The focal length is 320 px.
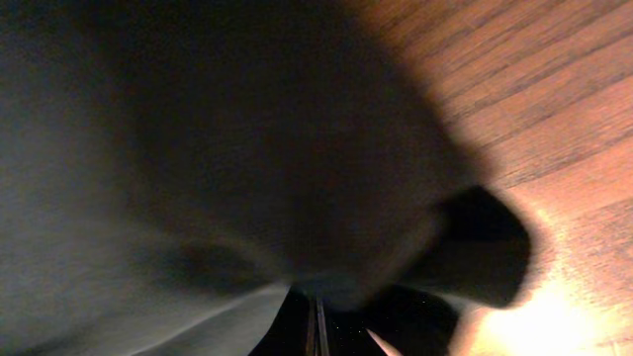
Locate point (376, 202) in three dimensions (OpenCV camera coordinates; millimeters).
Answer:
(17, 7, 86)

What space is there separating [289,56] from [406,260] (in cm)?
6.5

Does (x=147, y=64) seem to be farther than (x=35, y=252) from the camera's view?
No

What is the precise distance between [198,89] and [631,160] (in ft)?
0.342

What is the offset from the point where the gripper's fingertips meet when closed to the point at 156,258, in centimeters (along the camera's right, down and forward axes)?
(-5.0, -0.9, 0.7)

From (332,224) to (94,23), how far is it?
0.076 metres

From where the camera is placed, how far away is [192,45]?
0.072m

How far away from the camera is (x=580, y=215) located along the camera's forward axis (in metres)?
0.083

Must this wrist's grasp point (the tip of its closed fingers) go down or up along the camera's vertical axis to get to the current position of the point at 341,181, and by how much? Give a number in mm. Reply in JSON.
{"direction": "up", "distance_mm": 34}

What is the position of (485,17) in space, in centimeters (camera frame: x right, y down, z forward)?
(3.5, -3.3, 6.5)

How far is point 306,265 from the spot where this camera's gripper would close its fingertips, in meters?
0.009

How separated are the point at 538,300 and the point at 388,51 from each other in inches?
3.45

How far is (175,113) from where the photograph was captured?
80 mm

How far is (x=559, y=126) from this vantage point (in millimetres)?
73

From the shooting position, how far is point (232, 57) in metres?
0.073

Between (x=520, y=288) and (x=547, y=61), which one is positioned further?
(x=520, y=288)

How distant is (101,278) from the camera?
0.351 ft

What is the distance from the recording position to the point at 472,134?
7.6 centimetres

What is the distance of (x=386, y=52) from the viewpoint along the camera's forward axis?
0.070m

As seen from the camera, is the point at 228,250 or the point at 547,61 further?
the point at 228,250

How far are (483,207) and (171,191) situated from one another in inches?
3.34

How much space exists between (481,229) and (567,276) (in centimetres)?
3.1

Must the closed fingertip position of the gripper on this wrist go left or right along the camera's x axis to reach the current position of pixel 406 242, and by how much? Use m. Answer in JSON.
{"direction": "right", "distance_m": 0.027}

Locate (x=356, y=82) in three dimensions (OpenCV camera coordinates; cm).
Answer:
(1.0, -2.1, 7.3)

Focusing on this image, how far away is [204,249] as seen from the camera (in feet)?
0.323
